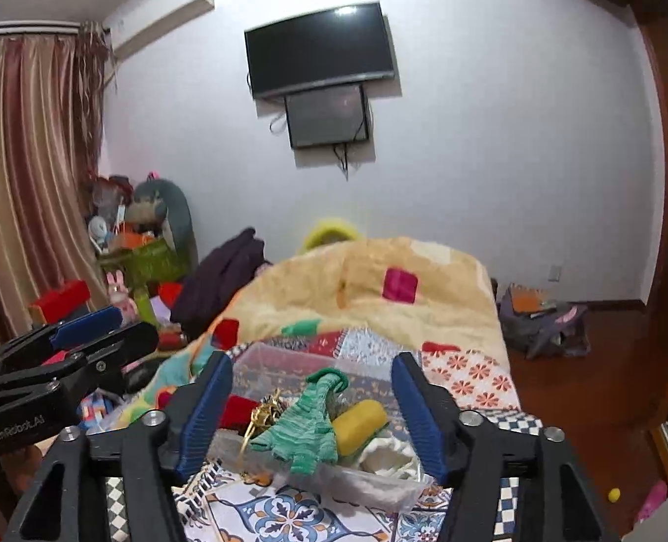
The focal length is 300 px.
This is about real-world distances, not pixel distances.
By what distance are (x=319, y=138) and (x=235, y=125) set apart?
0.53m

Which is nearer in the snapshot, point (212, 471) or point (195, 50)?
point (212, 471)

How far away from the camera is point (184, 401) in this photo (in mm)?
79

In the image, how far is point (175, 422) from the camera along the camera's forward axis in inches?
2.72

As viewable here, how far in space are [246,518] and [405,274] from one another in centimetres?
65.2

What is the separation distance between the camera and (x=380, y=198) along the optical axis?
4.993 ft

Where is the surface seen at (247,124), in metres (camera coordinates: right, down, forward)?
(-0.463, -0.819, 1.509)

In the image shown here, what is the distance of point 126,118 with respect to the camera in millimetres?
1620

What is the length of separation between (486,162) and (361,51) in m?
0.80

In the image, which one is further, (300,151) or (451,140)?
(300,151)

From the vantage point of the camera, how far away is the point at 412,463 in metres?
0.25

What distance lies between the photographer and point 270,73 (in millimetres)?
1299

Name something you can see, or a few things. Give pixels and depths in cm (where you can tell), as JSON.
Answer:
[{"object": "yellow blanket", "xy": [358, 282], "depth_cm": 77.9}, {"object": "green striped knitted toy", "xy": [309, 425], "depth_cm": 24.8}, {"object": "patterned bedsheet", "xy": [289, 524], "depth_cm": 22.3}, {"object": "clear plastic box", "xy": [264, 356]}, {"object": "gold ribbon", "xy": [264, 413], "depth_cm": 27.7}]

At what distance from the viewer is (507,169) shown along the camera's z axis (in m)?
1.31

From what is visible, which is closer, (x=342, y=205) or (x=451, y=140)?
(x=451, y=140)

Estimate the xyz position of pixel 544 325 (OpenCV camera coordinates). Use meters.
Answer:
(0.958, 0.232, 1.124)

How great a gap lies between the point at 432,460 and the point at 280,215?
1674 millimetres

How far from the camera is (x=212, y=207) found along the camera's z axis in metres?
1.74
